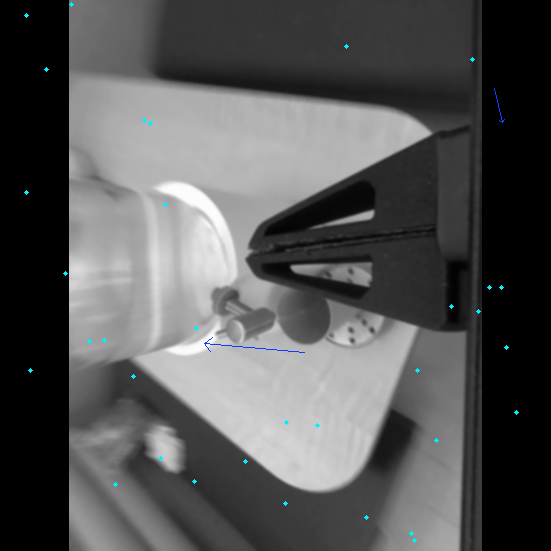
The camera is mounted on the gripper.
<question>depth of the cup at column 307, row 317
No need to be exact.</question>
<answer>0.43 m</answer>
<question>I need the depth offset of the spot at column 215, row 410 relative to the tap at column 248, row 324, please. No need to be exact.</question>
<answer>0.41 m</answer>
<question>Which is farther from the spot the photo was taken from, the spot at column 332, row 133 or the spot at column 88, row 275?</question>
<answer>The spot at column 332, row 133</answer>
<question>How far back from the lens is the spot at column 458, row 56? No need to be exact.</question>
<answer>0.72 m</answer>
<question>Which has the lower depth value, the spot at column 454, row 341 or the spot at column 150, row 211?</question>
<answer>The spot at column 150, row 211</answer>
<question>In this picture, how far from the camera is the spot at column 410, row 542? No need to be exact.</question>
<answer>1.27 m</answer>
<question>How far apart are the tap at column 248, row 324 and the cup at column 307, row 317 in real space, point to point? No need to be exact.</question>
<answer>0.10 m</answer>
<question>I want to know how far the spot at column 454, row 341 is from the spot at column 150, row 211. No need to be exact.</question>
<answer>1.08 m</answer>
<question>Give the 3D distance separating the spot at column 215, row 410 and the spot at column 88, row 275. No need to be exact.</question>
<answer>0.56 m</answer>
